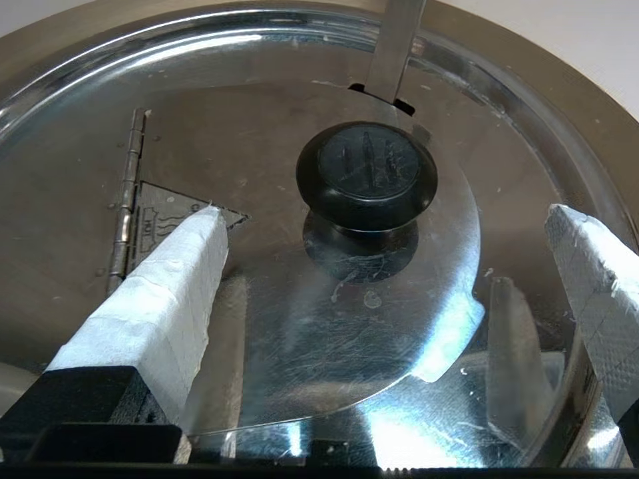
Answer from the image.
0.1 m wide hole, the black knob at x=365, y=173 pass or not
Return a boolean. True
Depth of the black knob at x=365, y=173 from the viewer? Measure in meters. 0.13
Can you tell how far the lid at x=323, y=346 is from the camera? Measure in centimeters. 13
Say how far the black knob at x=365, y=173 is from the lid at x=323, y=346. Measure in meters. 0.05
